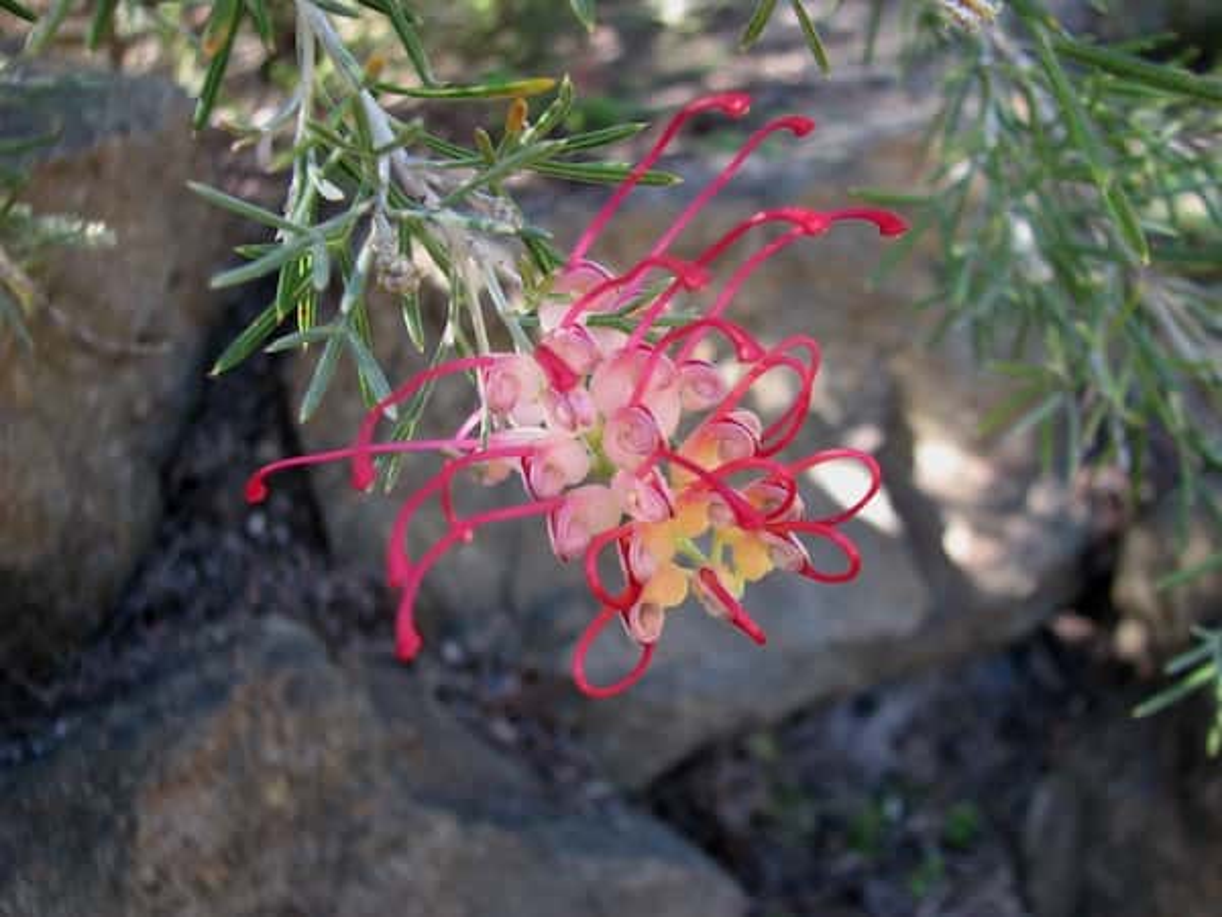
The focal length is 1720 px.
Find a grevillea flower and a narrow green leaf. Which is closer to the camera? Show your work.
Grevillea flower: at (638, 430), depth ≈ 21.2 cm
Narrow green leaf: at (473, 90), depth ≈ 24.3 cm
Compare the depths: 21.2 < 24.3
Closer: grevillea flower
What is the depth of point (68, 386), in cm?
34.4
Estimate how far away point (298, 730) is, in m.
0.347
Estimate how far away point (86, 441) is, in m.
0.353
